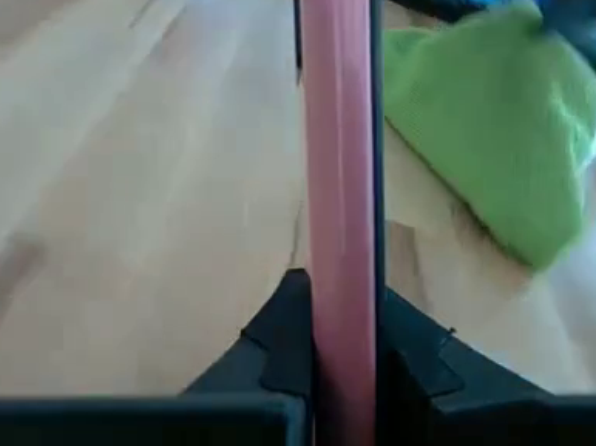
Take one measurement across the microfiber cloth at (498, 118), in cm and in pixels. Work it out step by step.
Real size ~ 10.3 cm
Opposite edges: (437, 175), (575, 49)
Apparent size = sqrt((575 - 437)**2 + (175 - 49)**2) = 187 px
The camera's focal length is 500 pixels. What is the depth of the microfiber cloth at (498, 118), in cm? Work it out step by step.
Depth = focal length * real size / apparent size = 500 * 10.3 / 187 = 27.5 cm
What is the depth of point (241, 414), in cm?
3.5
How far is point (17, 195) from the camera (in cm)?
18.0
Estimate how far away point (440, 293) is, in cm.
20.4
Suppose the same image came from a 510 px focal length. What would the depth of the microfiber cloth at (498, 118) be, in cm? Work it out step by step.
Depth = focal length * real size / apparent size = 510 * 10.3 / 187 = 28.1 cm
